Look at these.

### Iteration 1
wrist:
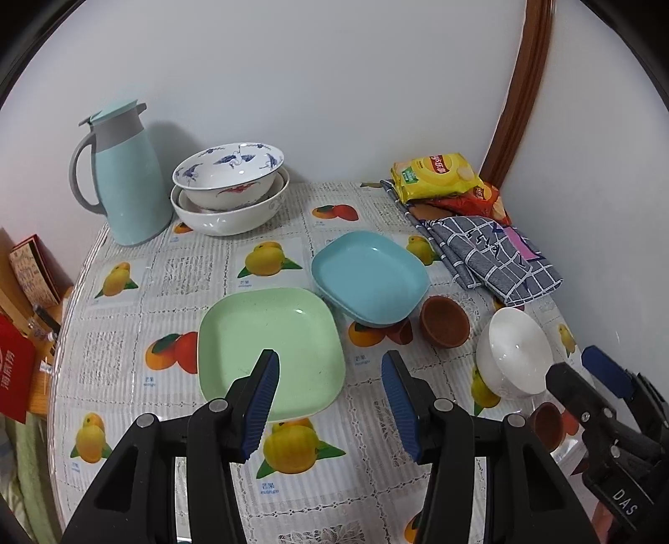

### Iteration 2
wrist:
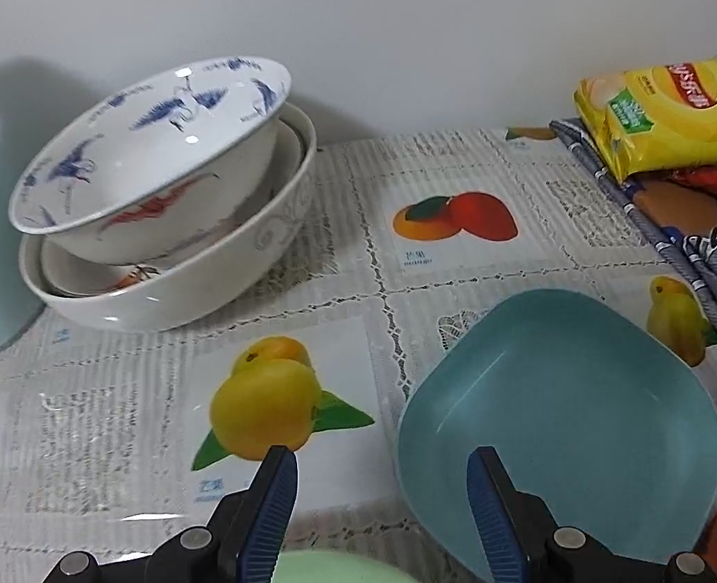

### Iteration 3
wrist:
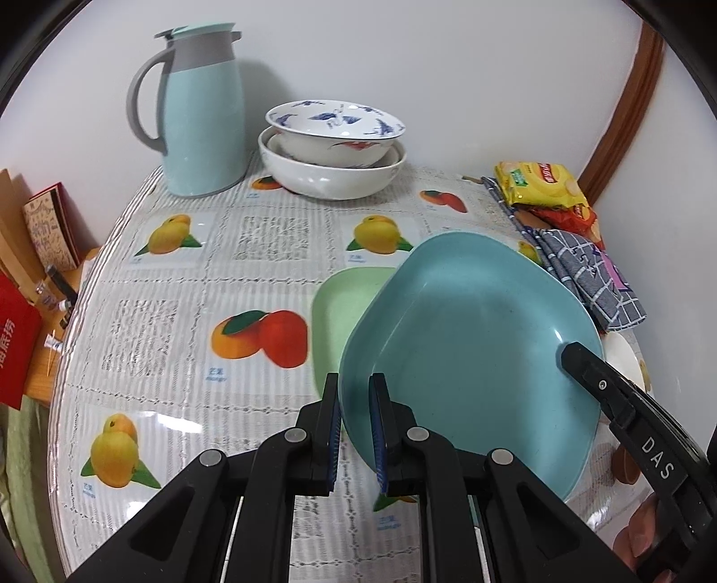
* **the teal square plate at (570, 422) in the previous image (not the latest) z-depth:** 17.9cm
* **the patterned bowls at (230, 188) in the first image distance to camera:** 30.2cm
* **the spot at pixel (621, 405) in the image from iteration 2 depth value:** 17.8cm
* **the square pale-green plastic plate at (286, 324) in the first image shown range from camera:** 28.3cm
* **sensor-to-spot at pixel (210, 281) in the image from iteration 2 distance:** 19.3cm
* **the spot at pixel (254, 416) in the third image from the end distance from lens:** 7.9cm
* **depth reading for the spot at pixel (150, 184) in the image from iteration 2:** 28.3cm
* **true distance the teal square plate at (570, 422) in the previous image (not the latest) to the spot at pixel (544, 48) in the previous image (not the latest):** 33.2cm
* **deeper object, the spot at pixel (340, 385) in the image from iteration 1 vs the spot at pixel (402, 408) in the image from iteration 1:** the spot at pixel (340, 385) in the image from iteration 1
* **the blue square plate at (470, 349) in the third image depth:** 14.3cm
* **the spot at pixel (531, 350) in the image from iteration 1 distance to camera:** 27.1cm
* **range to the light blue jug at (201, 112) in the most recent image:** 22.0cm
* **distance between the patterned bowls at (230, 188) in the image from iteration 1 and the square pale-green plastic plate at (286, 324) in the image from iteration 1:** 19.1cm
